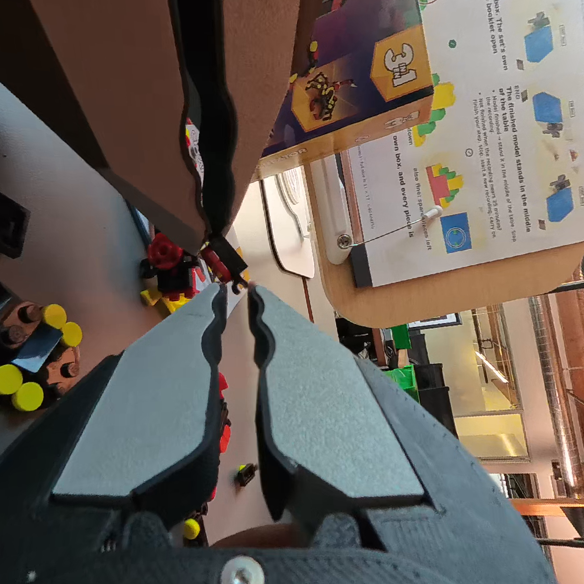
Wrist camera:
camera-nearest of point <28, 294> and point <219, 231>: point <28, 294>
depth of point <536, 241> (centimetres): 36.2
nearest to cam (point <464, 10>|point <111, 219>): point <111, 219>
point-to-point distance point <536, 241>–point <387, 253> (centimetres): 13.3
more distant of point <387, 253> / point <92, 90>: point <387, 253>
Distance (point <111, 219>, point <219, 231>) (centimetres): 5.2
